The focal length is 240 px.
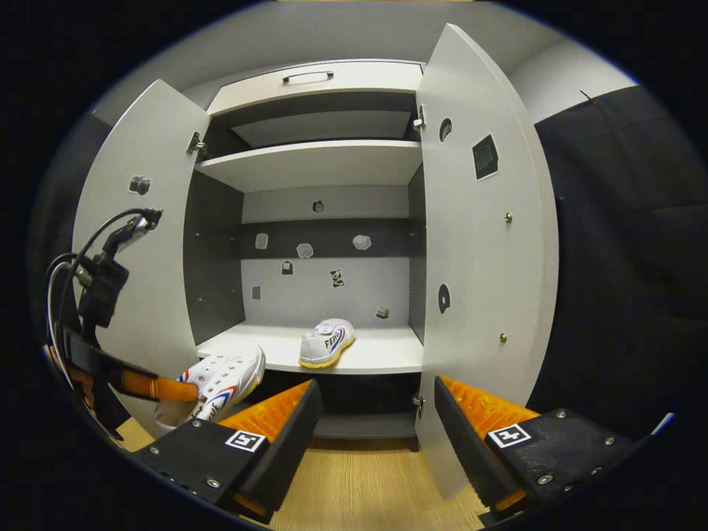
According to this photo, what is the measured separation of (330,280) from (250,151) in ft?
1.32

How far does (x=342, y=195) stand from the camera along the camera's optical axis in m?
0.60

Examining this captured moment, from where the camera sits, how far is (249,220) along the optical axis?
1.996ft

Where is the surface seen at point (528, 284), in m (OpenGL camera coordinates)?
(0.102, -0.012, -0.110)

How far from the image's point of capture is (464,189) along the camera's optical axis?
7.72 inches

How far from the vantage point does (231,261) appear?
553mm

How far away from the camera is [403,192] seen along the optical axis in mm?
591

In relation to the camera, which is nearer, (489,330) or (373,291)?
(489,330)

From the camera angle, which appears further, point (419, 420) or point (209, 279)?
point (209, 279)

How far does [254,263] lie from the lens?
0.61 m

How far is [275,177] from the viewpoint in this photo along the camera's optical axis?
1.670 ft

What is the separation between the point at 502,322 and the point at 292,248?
0.55 m

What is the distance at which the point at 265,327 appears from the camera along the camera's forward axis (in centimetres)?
54.9

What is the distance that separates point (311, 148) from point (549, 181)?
1.268 feet

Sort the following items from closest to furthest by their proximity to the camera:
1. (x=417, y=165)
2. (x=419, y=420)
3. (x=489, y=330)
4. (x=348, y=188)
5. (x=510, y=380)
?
(x=510, y=380)
(x=489, y=330)
(x=419, y=420)
(x=417, y=165)
(x=348, y=188)

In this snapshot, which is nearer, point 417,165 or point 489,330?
point 489,330

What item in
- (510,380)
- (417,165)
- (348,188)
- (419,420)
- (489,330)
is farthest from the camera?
(348,188)

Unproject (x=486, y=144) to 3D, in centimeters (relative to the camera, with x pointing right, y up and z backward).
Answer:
(10.2, 11.2, -14.2)

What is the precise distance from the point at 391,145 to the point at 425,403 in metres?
0.50

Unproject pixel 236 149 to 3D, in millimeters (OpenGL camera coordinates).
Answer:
(-318, 347, -494)

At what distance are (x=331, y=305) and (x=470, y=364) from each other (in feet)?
1.52

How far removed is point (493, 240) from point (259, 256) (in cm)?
58.7

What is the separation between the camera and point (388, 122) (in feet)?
1.56
